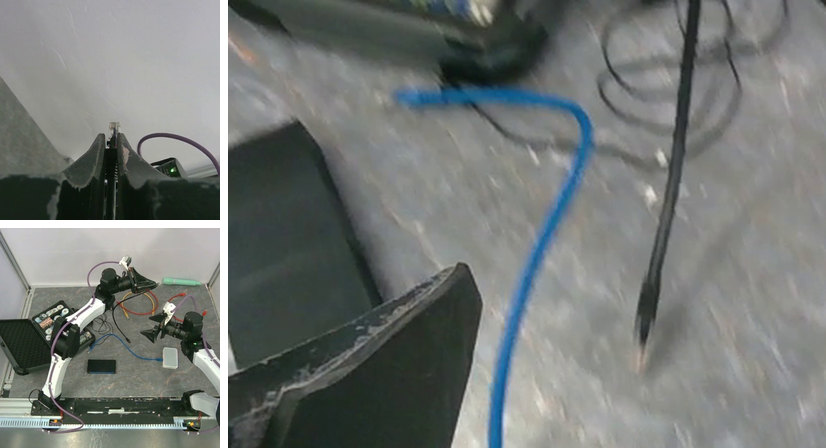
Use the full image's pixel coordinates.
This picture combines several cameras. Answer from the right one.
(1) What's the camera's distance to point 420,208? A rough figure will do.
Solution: 42 cm
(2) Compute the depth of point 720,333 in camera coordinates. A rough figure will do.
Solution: 36 cm
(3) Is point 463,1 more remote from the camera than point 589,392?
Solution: yes
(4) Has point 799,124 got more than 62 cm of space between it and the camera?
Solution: no
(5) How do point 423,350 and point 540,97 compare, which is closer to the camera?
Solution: point 423,350
